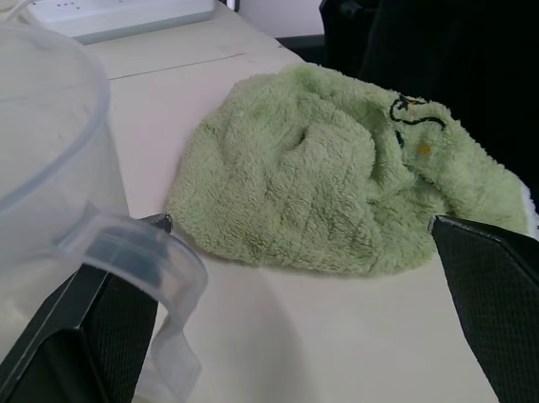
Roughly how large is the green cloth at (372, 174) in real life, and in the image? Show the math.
Physical size ≈ 18.6 cm
Endpoints: (184, 152), (522, 193)
Size in pixels = √((522 − 184)² + (193 − 152)²) = 340 px
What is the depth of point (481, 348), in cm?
7.6
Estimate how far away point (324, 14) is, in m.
0.805
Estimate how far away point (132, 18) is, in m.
0.370
